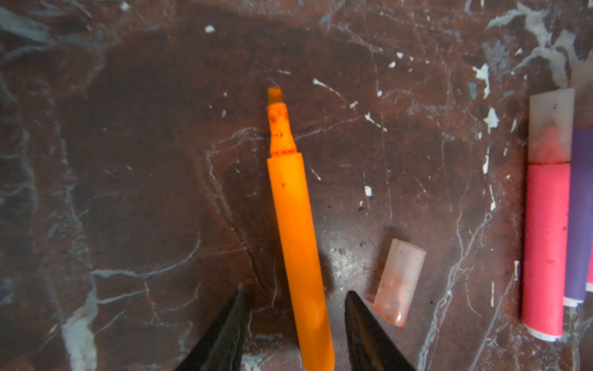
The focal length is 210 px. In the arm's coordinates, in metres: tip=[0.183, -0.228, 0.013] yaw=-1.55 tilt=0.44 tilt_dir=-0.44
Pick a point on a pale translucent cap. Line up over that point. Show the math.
Pale translucent cap: at (406, 255)
Spot straight below the gripper: (293, 305)
Offset right in the image ≈ 0.055 m
Offset up in the image ≈ 0.018 m
Image right, in the arm's axes = (cos(yaw), sin(yaw)) = (cos(-1.55), sin(-1.55)) = (0.021, -1.000)
Image up, in the arm's axes = (-sin(yaw), cos(yaw)) = (1.000, 0.021)
Move = offset right * image right + offset up * image up = 0.055 * (0.021, -1.000) + 0.018 * (1.000, 0.021) = (0.019, -0.055) m
Goal = tip + move = (0.183, -0.228) + (0.019, -0.055) = (0.202, -0.283) m
Length of the move = sqrt(0.019^2 + (-0.055)^2) = 0.058 m
Lined up to begin with (within 0.02 m)? 0.058 >= 0.02, so no
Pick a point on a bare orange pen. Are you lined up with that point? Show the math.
Bare orange pen: at (285, 161)
Spot straight below the gripper: (293, 305)
Offset right in the image ≈ -0.004 m
Offset up in the image ≈ 0.060 m
Image right, in the arm's axes = (cos(yaw), sin(yaw)) = (cos(-1.55), sin(-1.55)) = (0.021, -1.000)
Image up, in the arm's axes = (-sin(yaw), cos(yaw)) = (1.000, 0.021)
Move = offset right * image right + offset up * image up = -0.004 * (0.021, -1.000) + 0.060 * (1.000, 0.021) = (0.060, 0.005) m
Goal = tip + move = (0.183, -0.228) + (0.060, 0.005) = (0.243, -0.223) m
Length of the move = sqrt(0.060^2 + 0.005^2) = 0.060 m
Lined up (within 0.02 m)? 0.060 >= 0.02, so no
